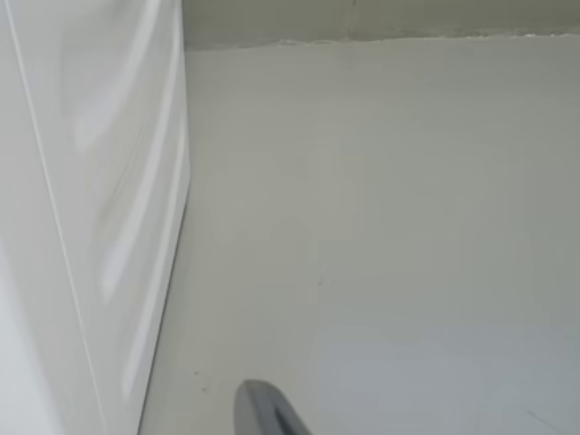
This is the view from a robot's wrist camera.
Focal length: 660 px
- Need depth of the spot at pixel (150, 354) from the camera.
- From the lens, the spot at pixel (150, 354) is about 46 cm away.
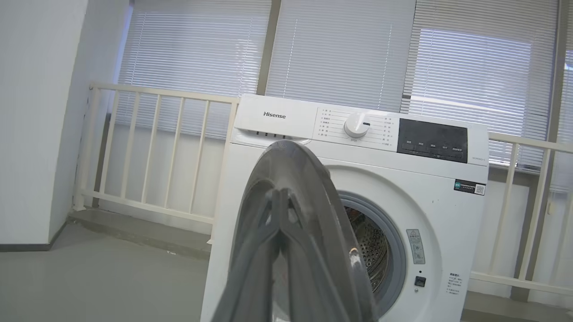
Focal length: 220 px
- Need depth of the spot at pixel (144, 250) from the camera.
- From the lens, the spot at pixel (144, 250) is about 116 cm away.
